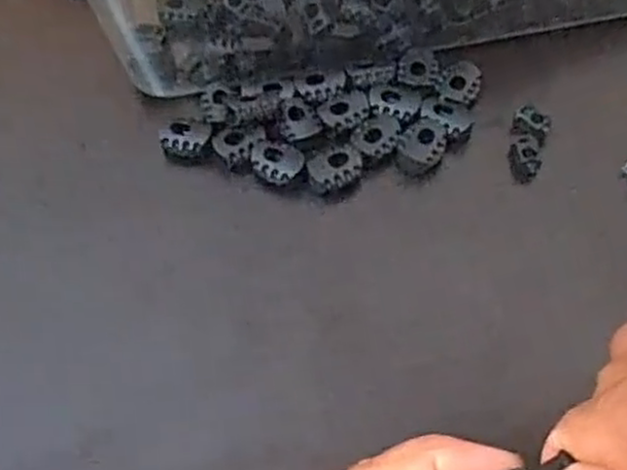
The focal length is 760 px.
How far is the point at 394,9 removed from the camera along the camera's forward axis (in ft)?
1.01

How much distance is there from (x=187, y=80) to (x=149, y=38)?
0.103ft

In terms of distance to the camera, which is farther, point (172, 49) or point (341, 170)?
point (172, 49)

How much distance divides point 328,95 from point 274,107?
0.02 meters

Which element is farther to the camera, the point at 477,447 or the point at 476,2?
the point at 476,2

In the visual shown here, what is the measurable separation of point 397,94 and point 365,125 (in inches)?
0.83

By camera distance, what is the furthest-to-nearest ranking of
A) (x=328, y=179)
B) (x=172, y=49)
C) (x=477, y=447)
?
(x=172, y=49)
(x=328, y=179)
(x=477, y=447)

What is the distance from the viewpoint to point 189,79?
1.051 ft

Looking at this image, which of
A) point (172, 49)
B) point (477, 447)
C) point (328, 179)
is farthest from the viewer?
point (172, 49)

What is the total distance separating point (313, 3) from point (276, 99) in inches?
1.69

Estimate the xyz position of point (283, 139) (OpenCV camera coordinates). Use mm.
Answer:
(-12, -38, 303)

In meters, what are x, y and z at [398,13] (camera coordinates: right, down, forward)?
(0.034, -0.091, 0.310)

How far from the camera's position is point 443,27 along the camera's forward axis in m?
0.32

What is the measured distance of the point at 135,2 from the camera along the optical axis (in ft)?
1.14

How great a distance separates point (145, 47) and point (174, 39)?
0.01 m

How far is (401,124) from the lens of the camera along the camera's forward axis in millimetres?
306

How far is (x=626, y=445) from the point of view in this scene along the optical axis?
0.15 metres

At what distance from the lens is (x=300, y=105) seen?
0.31 m

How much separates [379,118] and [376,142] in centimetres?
1.3

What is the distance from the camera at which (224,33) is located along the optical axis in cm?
31.8

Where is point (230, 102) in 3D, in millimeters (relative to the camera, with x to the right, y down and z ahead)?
(-34, -54, 312)

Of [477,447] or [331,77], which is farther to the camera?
[331,77]

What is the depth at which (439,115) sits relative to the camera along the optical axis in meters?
0.31
